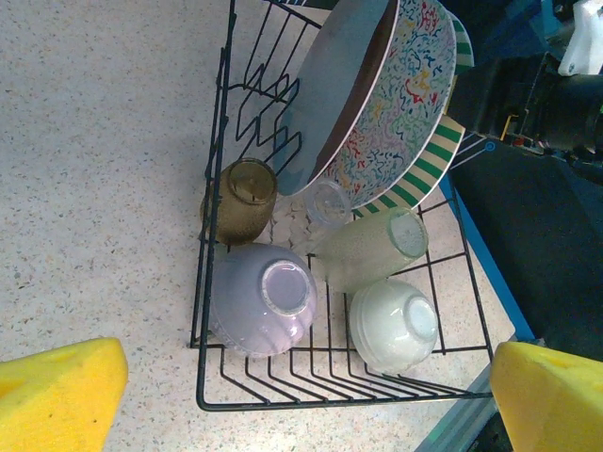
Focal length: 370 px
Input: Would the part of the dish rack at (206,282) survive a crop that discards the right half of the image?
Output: Yes
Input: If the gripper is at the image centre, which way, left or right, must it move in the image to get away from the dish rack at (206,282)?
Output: Right
